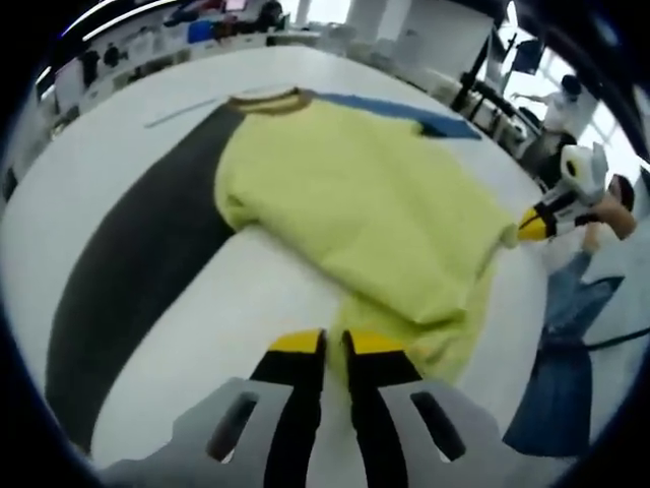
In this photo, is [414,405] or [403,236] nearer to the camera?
[414,405]

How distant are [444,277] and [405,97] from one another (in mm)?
511

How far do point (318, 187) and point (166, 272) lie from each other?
13.7cm

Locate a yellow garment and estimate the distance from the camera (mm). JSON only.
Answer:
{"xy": [376, 203], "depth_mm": 175}

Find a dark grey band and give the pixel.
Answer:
(132,275)

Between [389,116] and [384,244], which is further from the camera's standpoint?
[389,116]

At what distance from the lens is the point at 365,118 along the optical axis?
0.934 ft

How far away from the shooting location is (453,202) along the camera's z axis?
21.8cm

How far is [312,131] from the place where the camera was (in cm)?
23.2

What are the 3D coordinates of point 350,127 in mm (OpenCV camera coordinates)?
(24, -145, 257)

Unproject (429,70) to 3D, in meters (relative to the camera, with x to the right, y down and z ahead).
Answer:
(0.921, -1.602, 1.446)

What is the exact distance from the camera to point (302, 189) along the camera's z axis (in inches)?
6.69

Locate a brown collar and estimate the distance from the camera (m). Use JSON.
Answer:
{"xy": [269, 100], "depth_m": 0.269}

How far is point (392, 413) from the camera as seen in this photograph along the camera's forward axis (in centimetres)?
4.6

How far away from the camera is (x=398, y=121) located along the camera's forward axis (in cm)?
28.8

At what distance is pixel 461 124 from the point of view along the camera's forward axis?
42.9 cm

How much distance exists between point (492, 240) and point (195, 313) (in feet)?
0.850

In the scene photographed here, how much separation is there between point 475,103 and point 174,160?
5.936 feet

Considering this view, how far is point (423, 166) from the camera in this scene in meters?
0.243

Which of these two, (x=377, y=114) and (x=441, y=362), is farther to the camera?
(x=377, y=114)
